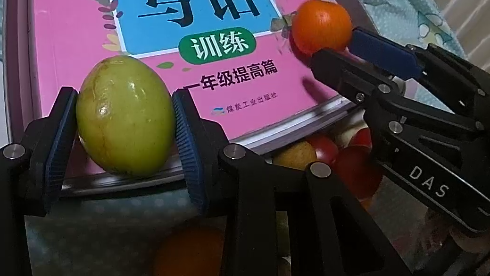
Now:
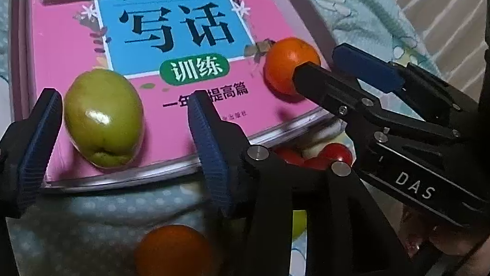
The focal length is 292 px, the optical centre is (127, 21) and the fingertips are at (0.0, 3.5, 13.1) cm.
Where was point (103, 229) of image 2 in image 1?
[116, 234]
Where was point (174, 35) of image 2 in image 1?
[193, 8]
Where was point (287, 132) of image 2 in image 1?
[322, 115]
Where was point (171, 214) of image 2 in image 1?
[194, 216]
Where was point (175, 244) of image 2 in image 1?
[200, 248]
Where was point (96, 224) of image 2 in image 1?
[108, 229]
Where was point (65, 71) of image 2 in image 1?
[71, 51]
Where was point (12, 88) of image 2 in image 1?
[7, 74]
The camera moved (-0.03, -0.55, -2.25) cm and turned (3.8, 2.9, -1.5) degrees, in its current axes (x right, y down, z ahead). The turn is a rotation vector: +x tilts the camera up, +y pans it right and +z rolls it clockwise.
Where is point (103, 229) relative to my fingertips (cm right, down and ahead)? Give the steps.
Same point in image 1: (116, 234)
Lens distortion: too large to triangulate
Estimated depth ≈ 11.6 cm
Right of the camera ≈ -1.2 cm
Down from the camera ≈ 10.2 cm
From the fingertips = (right, down, depth) - fingertips = (-1.2, 10.2, 11.6) - (0.0, 3.5, 13.1) = (-1.2, 6.7, -1.5) cm
Between the fingers? no
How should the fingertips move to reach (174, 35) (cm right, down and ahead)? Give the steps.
Same point in image 1: (193, 8)
Lens distortion: small
Without the rotation = (193, 8) rotated by (-3.8, -2.9, 1.5) degrees = (178, 29)
Disparity in y = 29 - 35 = -6 px, too small to triangulate
Estimated depth ≈ 20.5 cm
Right of the camera = (x - centre x) × depth / focal length = (174 - 127) × 20.5 / 292 = 3.3 cm
Down from the camera = (y - centre y) × depth / focal length = (35 - 21) × 20.5 / 292 = 1.0 cm
From the fingertips = (right, down, depth) - fingertips = (3.3, 1.0, 20.5) - (0.0, 3.5, 13.1) = (3.3, -2.5, 7.4) cm
Between the fingers? no
